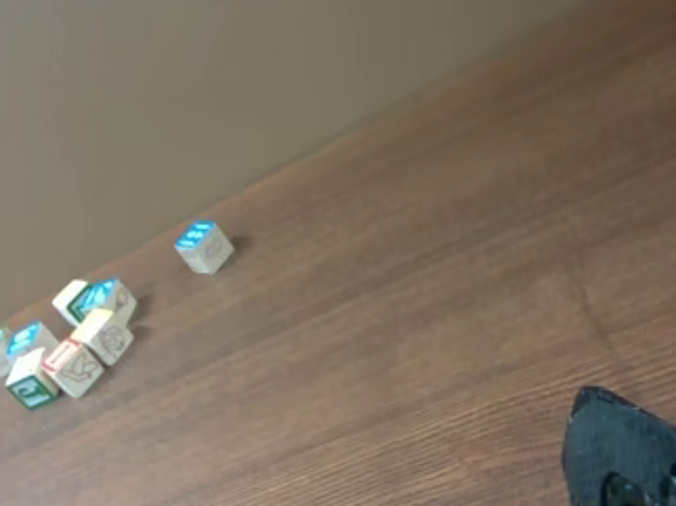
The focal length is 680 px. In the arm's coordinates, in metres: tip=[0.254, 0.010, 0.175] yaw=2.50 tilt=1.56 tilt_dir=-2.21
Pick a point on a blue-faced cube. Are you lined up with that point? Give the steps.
Blue-faced cube: at (204, 246)
Spot straight below the gripper: below the picture
Offset right in the picture ≈ -0.136 m
Offset up in the picture ≈ 0.391 m
Picture right, in the arm's axes = (cos(yaw), sin(yaw)) = (cos(2.50), sin(2.50)) = (-0.801, 0.598)
Picture up, in the arm's axes = (-sin(yaw), cos(yaw)) = (-0.598, -0.801)
Move = offset right · picture right + offset up · picture up = -0.136 · (-0.801, 0.598) + 0.391 · (-0.598, -0.801) = (-0.125, -0.395) m
Target = tip + move = (0.254, 0.010) + (-0.125, -0.395) = (0.129, -0.385) m
Length of the move = √((-0.125)² + (-0.395)²) = 0.414 m
Lined up (within 0.02 m)? 0.414 ≥ 0.02, so no
